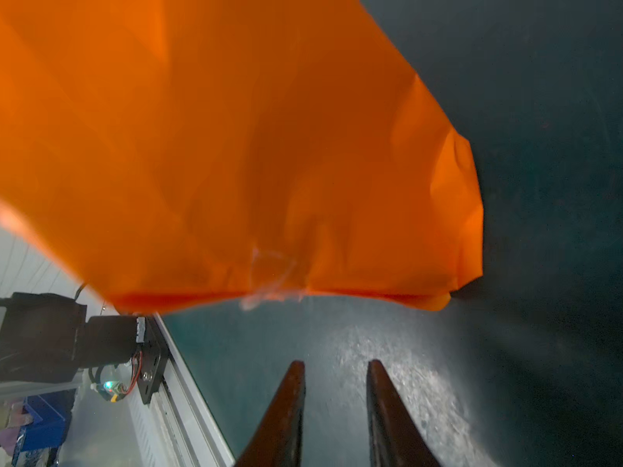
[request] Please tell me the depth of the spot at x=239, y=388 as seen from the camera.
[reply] 233 mm.
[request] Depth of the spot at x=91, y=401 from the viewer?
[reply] 526 mm.
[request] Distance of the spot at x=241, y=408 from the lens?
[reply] 226 mm.
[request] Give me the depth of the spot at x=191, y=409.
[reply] 280 mm.
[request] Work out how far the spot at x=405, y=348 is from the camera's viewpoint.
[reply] 141 mm.
